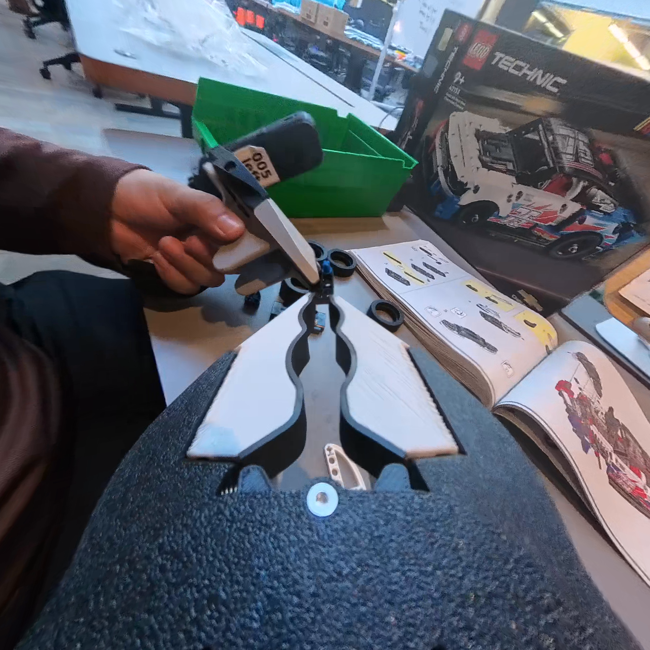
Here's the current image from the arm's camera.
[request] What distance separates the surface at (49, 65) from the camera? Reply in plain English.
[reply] Its depth is about 208.1cm.
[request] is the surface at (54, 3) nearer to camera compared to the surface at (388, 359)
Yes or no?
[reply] no
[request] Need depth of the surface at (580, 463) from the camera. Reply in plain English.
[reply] Roughly 23.6cm.
